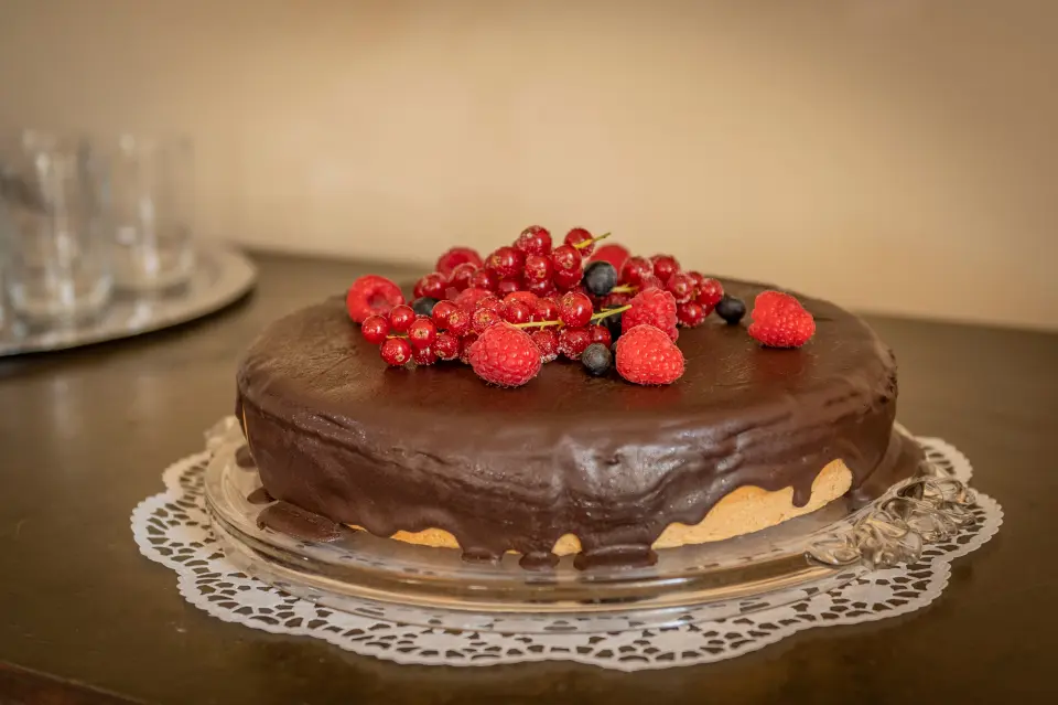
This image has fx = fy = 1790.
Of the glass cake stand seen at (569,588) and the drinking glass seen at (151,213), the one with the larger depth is the drinking glass.
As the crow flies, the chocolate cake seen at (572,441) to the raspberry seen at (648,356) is 2.2 in.
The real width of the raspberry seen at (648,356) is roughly 0.9 in.
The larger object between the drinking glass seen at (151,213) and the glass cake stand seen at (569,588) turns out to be the glass cake stand.
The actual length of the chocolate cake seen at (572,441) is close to 9.8 in.
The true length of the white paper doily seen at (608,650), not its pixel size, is 11.3 in.
